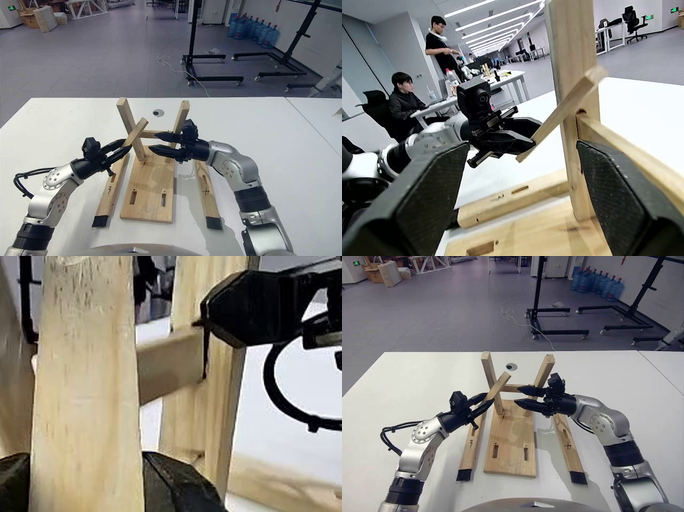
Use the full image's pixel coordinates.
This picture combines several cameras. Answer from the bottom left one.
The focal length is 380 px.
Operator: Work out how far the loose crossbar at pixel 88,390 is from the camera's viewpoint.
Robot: about 9.8 cm
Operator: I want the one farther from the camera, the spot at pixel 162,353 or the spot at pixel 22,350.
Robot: the spot at pixel 162,353
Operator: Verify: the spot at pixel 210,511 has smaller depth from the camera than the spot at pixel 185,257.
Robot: yes
